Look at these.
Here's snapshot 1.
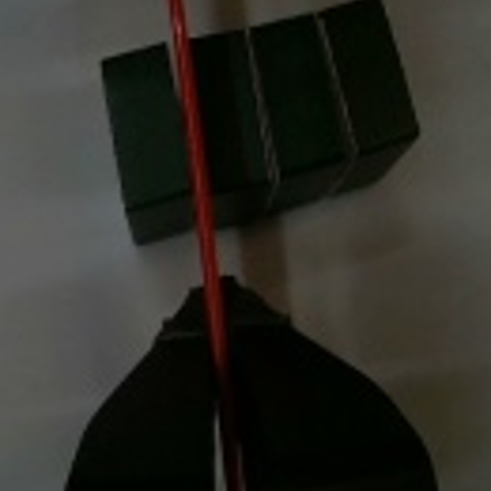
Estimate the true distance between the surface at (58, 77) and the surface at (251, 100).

0.076 m

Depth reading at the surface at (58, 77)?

0.191 m

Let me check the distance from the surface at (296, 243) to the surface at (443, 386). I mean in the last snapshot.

0.057 m

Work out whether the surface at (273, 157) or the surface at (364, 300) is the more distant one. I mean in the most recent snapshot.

The surface at (364, 300)

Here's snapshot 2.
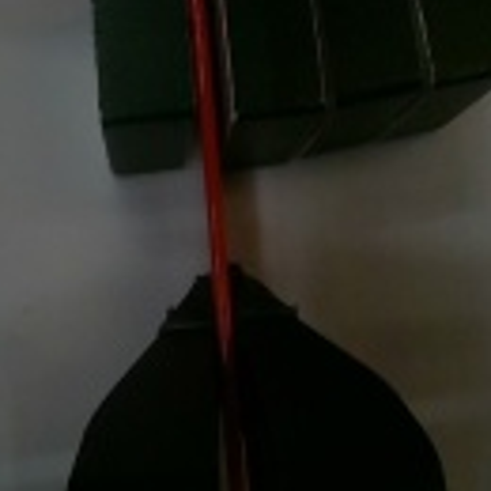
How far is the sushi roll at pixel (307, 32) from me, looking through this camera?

0.109 m

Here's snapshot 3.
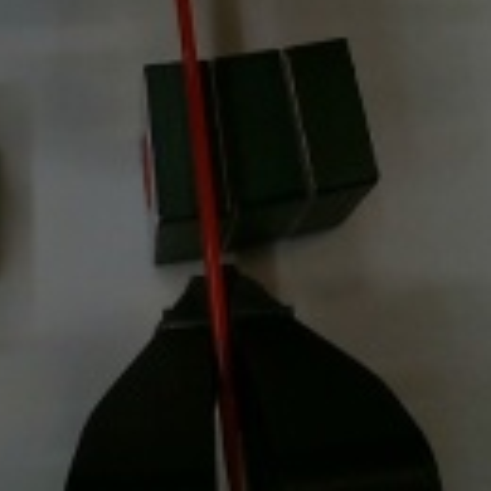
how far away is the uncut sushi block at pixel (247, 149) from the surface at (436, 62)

0.094 m

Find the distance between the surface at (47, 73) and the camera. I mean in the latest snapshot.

0.183 m

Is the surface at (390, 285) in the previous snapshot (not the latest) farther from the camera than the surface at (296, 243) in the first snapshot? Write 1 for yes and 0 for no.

0

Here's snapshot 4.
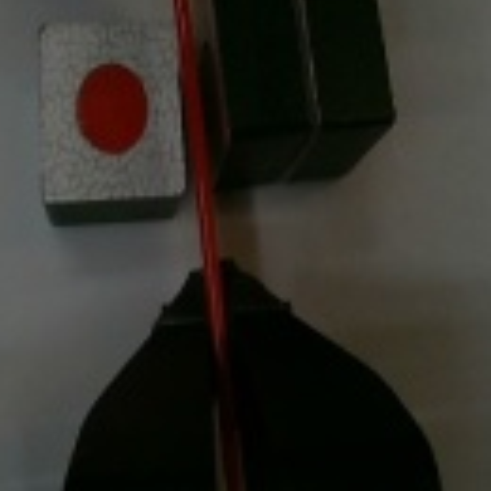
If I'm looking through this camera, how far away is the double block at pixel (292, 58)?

0.129 m

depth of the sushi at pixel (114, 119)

0.131 m

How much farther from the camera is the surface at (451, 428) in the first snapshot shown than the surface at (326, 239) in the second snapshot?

0.049 m

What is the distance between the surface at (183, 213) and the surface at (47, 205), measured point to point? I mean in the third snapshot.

0.058 m

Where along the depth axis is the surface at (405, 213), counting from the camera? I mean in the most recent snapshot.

0.167 m

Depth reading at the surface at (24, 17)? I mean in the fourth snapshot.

0.154 m

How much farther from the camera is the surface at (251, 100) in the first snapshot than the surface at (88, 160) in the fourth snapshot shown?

0.024 m

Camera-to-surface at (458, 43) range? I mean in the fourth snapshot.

0.177 m

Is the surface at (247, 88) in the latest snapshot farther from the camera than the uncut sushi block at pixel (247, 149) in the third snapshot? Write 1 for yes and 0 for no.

0

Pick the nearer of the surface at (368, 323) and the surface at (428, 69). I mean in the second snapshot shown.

The surface at (428, 69)

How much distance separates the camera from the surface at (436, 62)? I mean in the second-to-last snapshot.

0.207 m

